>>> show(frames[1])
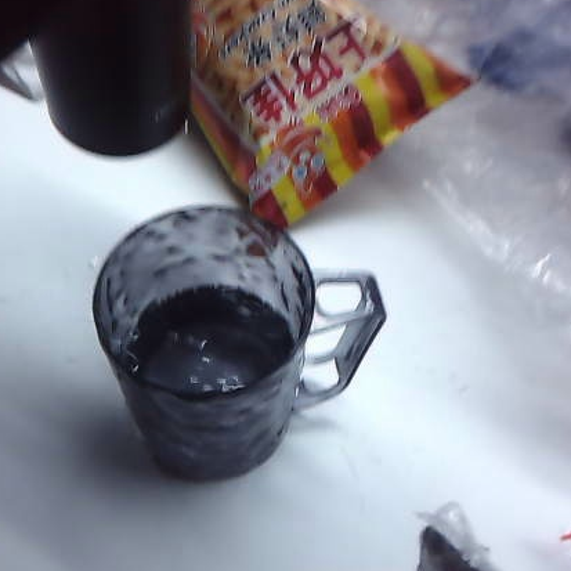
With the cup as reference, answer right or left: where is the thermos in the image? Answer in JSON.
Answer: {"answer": "left"}
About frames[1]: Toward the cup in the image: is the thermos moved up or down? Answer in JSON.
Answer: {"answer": "down"}
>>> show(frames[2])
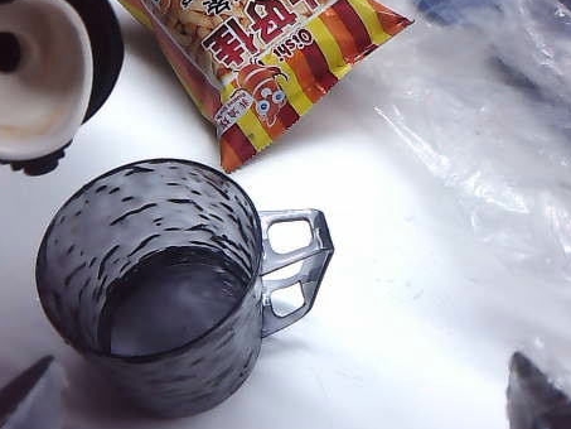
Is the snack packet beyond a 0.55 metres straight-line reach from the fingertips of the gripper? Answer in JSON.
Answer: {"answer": false}
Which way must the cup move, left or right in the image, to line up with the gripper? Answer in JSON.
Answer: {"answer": "right"}
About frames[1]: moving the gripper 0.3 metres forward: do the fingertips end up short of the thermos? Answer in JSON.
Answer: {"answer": false}
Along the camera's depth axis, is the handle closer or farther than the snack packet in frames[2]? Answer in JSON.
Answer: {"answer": "closer"}
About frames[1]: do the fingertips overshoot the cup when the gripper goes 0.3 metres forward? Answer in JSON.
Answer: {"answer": true}
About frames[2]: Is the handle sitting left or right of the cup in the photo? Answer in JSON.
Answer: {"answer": "right"}
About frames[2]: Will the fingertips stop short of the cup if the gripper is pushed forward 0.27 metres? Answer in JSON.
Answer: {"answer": false}
